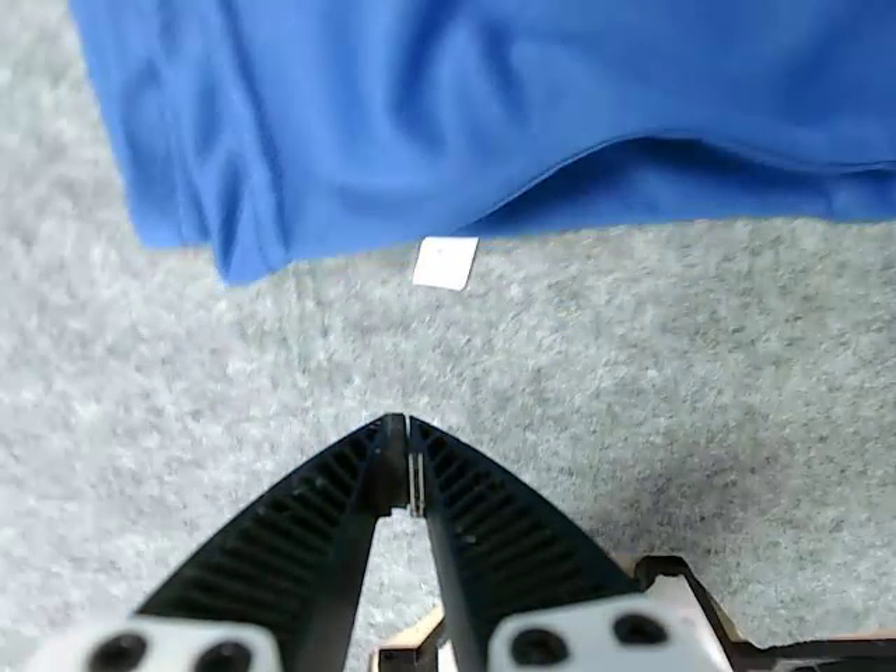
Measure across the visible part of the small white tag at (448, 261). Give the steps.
Actual size ≈ 1.5 cm
Edge pixels: (418, 257), (472, 265)
Size in the image = √((472 − 418)² + (265 − 257)²) = 55 px
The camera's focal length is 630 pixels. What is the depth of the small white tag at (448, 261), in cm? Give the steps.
Distance = focal length × actual size / size in the image = 630 × 1.5 / 55 = 17.2 cm
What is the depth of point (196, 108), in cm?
14.4
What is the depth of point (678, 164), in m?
0.158
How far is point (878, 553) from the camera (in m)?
0.226
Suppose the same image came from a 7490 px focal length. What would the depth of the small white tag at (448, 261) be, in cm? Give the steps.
Distance = focal length × actual size / size in the image = 7490 × 1.5 / 55 = 204.3 cm
